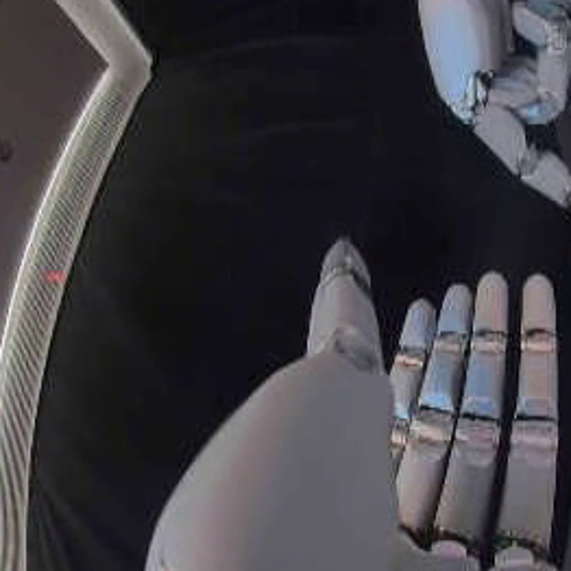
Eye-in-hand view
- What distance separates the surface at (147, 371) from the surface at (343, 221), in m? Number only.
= 0.527
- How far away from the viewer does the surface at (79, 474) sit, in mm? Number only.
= 647
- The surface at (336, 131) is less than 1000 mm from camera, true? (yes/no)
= yes
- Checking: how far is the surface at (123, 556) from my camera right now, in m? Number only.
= 0.532
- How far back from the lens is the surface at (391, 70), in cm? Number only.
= 75.3
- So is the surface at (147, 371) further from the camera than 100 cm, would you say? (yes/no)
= no
